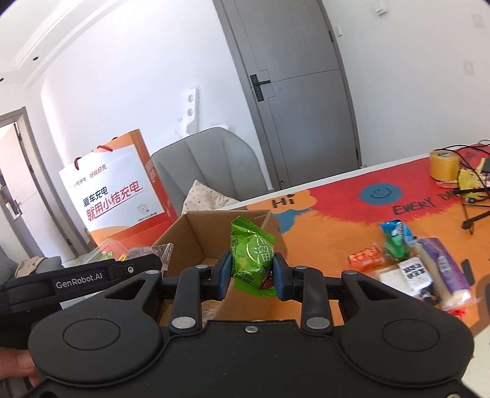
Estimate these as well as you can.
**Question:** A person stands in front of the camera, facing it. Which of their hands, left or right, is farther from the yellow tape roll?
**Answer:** right

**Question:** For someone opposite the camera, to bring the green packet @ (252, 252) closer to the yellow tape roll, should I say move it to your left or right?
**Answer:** left

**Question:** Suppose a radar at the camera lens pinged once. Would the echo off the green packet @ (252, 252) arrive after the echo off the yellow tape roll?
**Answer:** no

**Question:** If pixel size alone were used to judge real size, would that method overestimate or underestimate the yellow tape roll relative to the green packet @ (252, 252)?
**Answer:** underestimate

